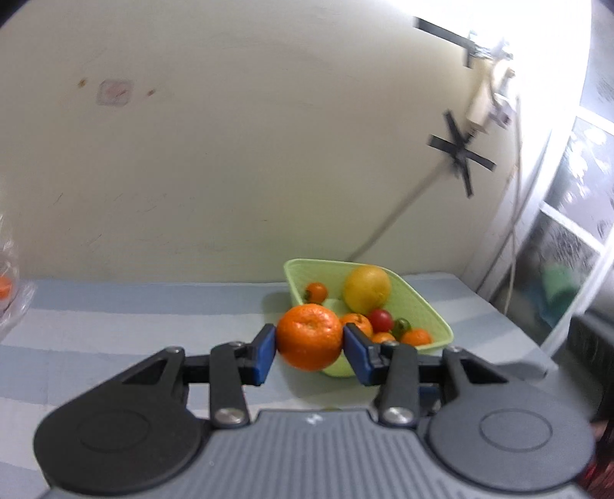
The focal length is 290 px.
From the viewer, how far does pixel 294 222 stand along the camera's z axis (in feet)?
1.197

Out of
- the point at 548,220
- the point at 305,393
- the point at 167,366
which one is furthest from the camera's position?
the point at 548,220

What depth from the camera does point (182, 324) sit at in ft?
0.884

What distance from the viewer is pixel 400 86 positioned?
30.7 centimetres

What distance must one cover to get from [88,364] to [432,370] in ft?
0.850

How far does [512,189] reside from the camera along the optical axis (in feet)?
1.776

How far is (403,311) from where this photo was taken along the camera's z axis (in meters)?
0.367

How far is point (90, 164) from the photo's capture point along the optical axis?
20.8cm

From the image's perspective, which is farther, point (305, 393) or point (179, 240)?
point (179, 240)

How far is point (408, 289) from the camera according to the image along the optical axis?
0.371 m

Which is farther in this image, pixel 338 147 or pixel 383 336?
pixel 338 147

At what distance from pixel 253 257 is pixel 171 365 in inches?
11.37

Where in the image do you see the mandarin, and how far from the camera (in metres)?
(309, 337), 0.127 metres

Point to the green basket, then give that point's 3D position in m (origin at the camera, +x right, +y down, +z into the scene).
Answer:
(422, 303), at (0.143, 0.053, 0.346)

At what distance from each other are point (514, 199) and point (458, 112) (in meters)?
0.315

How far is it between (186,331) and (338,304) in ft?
0.664

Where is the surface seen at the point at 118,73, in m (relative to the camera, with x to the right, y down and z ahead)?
(-0.178, -0.174, 0.175)

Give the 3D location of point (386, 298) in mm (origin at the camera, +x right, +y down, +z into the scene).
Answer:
(96, 46, 356)

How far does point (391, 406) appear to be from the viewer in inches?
2.48
